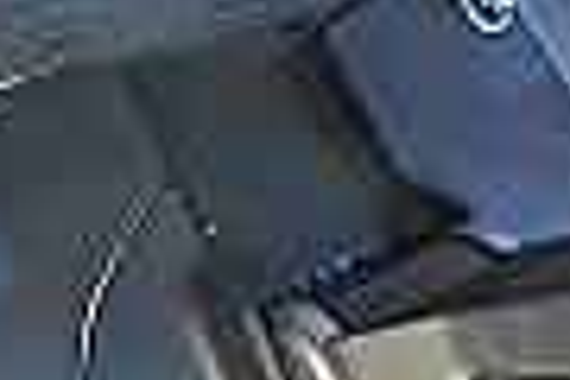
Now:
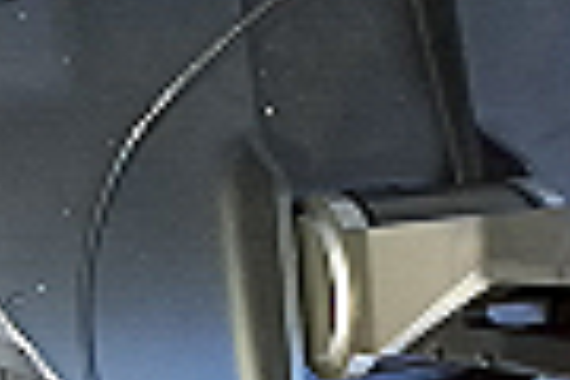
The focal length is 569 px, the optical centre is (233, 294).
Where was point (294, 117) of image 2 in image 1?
[237, 228]
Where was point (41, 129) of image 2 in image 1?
[1, 329]
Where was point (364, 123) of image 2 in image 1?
[303, 210]
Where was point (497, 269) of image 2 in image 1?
[474, 366]
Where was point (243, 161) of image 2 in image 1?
[203, 292]
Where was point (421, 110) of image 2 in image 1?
[351, 180]
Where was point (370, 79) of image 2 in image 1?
[295, 167]
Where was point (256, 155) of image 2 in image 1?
[213, 282]
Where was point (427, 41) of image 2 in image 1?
[335, 114]
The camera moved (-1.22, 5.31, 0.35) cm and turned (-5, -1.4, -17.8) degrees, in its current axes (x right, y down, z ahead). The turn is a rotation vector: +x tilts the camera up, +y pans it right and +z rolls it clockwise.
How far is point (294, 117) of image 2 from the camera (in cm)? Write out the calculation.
Match in image 1: (237, 228)
Lens distortion: small
Without the rotation = (237, 228) rotated by (5, 1.4, 17.8) degrees = (279, 184)
Disparity in y = 184 - 117 = 67 px
Pixels from centre = 184 - 294 = -110 px
Depth = (focal length × move down - pixels from centre × move ahead) / disparity = (569 × 5.31 - (-110) × 0.35) / 67 = (3021.39 - (-38.5)) / 67 = 3059.89 / 67 = 45.7 cm
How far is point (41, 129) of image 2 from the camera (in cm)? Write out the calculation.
Match in image 1: (1, 329)
Lens distortion: small
Without the rotation = (1, 329) rotated by (5, 1.4, 17.8) degrees = (24, 210)
Disparity in y = 210 - 129 = 81 px
Pixels from centre = 210 - 294 = -84 px
Depth = (focal length × move down - pixels from centre × move ahead) / disparity = (569 × 5.31 - (-84) × 0.35) / 81 = (3021.39 - (-29.4)) / 81 = 3050.79 / 81 = 37.7 cm
